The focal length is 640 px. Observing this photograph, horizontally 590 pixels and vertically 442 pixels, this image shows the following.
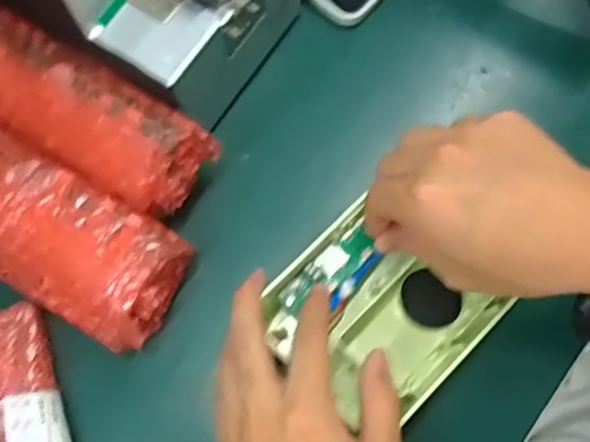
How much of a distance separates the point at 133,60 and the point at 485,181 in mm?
197

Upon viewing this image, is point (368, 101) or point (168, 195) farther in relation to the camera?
point (368, 101)

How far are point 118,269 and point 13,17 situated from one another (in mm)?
158

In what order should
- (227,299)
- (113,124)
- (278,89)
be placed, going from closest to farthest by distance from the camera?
1. (113,124)
2. (227,299)
3. (278,89)

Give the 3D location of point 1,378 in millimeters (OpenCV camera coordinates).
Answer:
(-162, 89, 366)

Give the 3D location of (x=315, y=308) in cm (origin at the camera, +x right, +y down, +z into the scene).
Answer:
(1.1, 4.7, 34.1)

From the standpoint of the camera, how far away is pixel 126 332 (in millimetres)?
360

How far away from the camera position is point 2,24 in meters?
0.385

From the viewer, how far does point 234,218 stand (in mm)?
416

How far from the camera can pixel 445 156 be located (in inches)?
12.01

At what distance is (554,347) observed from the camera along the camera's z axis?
1.303ft

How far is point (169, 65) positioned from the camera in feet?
1.161

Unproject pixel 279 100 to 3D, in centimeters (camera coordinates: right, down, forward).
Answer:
(-0.9, -8.1, 44.3)

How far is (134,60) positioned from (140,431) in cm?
21.1

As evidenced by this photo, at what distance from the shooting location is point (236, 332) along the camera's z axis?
326 mm

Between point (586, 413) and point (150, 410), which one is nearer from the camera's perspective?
point (150, 410)

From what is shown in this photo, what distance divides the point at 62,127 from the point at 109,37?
0.054 metres

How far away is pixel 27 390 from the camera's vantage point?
1.195 feet

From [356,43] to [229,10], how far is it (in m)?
0.120

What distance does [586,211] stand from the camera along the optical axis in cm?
28.4

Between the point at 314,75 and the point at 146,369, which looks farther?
the point at 314,75

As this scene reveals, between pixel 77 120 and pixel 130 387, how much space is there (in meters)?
0.156

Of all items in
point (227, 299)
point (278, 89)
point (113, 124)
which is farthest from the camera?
point (278, 89)
